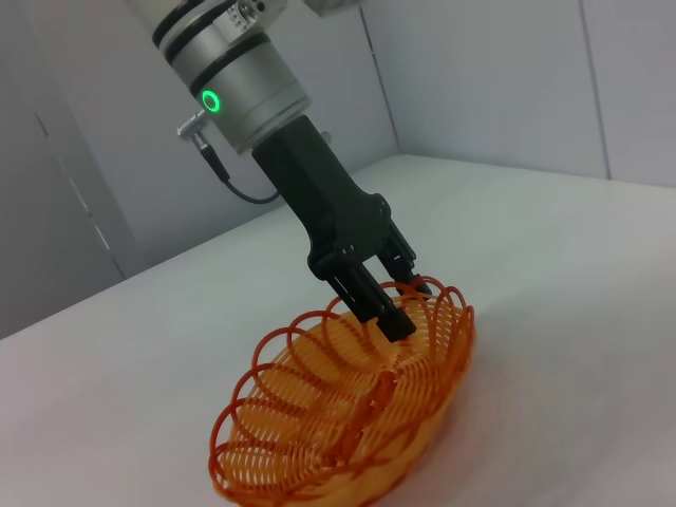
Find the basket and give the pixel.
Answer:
(317,421)

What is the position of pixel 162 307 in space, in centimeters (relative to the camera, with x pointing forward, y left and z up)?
(78.4, 22.4, -6.5)

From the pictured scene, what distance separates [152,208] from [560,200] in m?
0.606

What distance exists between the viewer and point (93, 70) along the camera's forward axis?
899mm

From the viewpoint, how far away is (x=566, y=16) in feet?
1.999

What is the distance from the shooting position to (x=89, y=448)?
0.548 m

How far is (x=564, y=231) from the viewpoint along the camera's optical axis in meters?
0.593

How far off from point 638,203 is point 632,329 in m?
0.198

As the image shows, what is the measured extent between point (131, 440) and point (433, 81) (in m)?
0.592

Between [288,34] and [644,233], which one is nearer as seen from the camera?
[644,233]

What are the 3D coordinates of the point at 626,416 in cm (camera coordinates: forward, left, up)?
(37.3, -16.3, -9.3)

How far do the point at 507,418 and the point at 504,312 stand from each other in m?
0.123

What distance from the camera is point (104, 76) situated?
0.905 metres

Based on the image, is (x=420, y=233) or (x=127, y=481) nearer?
(x=127, y=481)

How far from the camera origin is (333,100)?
1003 millimetres

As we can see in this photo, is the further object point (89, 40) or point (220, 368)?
point (89, 40)

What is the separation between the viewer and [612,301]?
0.478 meters

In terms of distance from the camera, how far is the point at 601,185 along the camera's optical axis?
0.660 m
